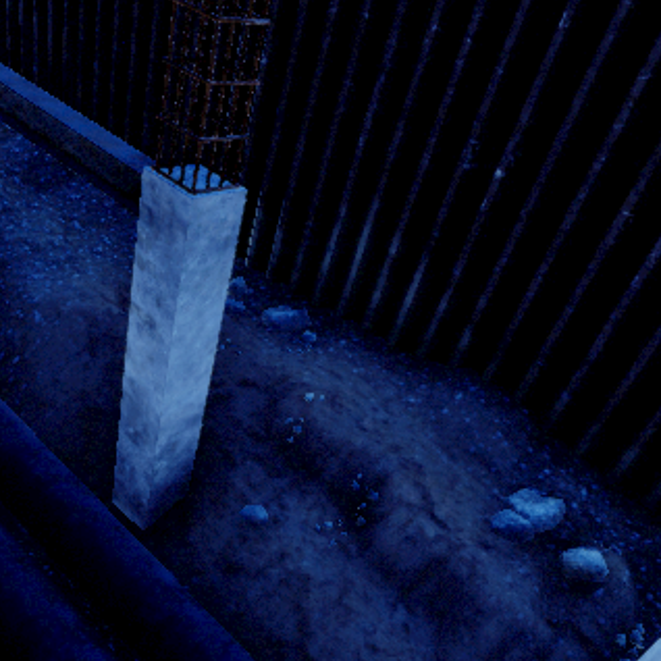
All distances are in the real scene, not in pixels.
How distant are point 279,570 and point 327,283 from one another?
4943mm

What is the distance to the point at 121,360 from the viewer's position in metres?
9.12

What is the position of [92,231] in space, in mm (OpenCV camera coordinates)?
(-4176, -1636, 11718)

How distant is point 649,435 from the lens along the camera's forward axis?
7.98 meters

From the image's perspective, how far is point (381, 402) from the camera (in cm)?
871

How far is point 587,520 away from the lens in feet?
25.5

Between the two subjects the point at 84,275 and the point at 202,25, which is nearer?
the point at 202,25

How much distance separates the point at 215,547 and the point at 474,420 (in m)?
3.68

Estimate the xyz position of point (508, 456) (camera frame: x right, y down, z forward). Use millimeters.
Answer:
(2192, 1618, 8291)

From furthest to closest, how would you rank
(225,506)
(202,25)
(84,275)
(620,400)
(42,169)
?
(42,169)
(84,275)
(620,400)
(225,506)
(202,25)

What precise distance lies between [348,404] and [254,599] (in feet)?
9.29

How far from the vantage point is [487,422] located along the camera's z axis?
8565mm

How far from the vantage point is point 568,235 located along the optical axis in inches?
319

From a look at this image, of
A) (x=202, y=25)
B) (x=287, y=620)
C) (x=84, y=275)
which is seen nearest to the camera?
(x=202, y=25)

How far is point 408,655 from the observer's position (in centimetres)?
627

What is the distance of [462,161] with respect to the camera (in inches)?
342

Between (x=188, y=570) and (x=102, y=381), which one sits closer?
(x=188, y=570)

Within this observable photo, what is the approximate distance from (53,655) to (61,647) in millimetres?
82

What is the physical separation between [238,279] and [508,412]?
4586mm

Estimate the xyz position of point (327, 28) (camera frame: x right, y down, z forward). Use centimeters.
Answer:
(-9, -387, 946)

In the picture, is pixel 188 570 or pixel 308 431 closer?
pixel 188 570

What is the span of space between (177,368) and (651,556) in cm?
562

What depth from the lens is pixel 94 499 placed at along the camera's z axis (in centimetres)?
609
